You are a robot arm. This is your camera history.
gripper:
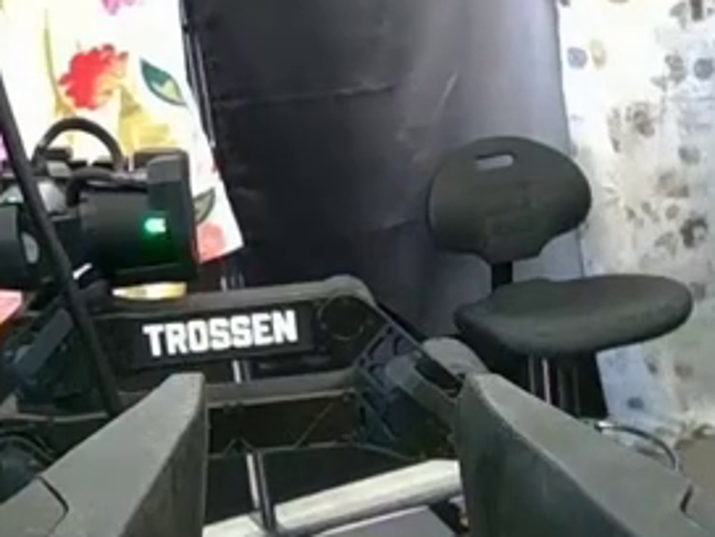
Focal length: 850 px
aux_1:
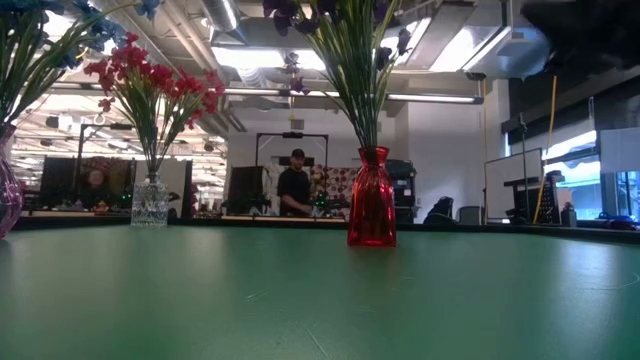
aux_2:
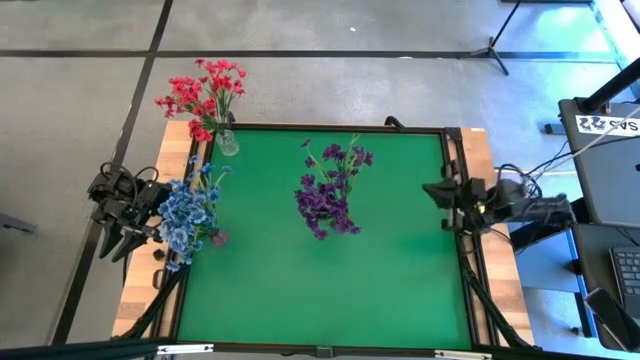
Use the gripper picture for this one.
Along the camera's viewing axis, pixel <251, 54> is 2.03m out.
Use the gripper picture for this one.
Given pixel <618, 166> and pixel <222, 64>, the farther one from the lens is pixel <618, 166>.
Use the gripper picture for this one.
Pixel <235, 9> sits 1.99m from the camera.
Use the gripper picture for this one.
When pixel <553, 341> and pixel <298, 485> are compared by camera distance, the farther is pixel <298, 485>.
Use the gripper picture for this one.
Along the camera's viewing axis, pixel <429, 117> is 2.26m out.
